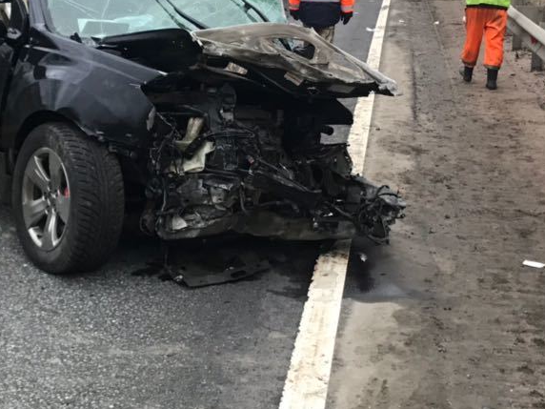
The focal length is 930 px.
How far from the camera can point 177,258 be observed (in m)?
4.93

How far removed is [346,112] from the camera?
5.03 metres

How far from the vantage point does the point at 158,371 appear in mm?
3728

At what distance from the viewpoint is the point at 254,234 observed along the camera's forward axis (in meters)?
4.78

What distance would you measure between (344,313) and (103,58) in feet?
5.51

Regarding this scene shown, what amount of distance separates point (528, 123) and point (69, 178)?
17.7 ft

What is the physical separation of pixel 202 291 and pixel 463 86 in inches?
261

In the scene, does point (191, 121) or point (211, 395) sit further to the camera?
point (191, 121)

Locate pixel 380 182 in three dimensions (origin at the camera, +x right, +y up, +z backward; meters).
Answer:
(0.73, 0.16, -6.51)

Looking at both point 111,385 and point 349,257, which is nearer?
point 111,385

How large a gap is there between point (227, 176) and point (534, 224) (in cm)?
225

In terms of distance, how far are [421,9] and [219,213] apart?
16146 millimetres

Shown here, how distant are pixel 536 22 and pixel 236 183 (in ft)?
26.4

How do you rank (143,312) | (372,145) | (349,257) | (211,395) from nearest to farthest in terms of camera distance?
(211,395), (143,312), (349,257), (372,145)

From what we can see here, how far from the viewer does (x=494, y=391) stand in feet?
12.3

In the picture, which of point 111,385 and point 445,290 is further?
point 445,290

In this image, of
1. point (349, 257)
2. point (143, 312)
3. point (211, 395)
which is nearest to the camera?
point (211, 395)

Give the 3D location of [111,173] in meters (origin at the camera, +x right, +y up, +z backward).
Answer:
(-0.76, 0.14, -4.39)

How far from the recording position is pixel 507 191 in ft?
21.3

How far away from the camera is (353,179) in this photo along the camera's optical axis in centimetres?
504

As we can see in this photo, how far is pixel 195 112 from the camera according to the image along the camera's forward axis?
4.54 metres

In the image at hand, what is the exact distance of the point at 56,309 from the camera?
424cm

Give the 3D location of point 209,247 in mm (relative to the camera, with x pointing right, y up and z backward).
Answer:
(-348, -232, -5123)
